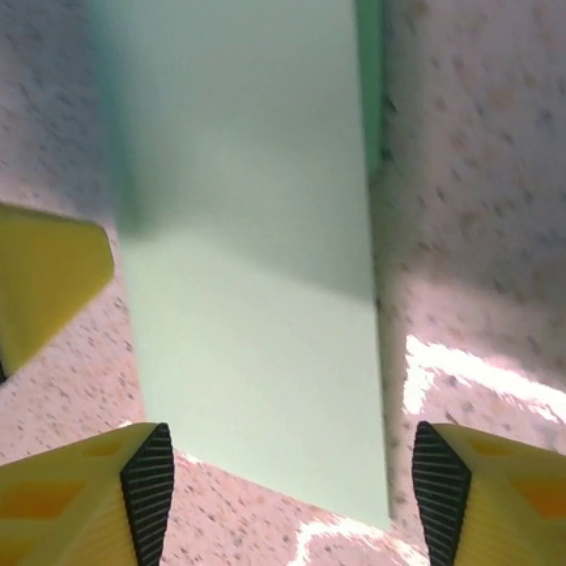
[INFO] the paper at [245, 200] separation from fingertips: 6.8 cm.
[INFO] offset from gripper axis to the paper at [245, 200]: Left 1.3 cm, then up 2.5 cm.
